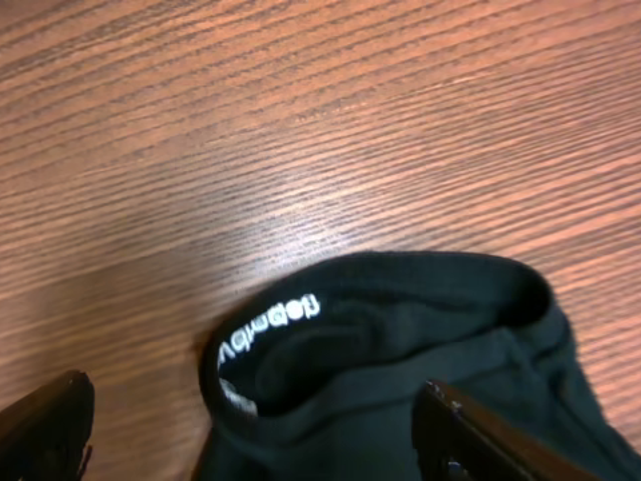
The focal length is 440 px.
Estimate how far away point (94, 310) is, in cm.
16.3
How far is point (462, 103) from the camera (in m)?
0.186
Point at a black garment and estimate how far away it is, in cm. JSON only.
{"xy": [375, 322], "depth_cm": 16.6}
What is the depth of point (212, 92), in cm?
17.9
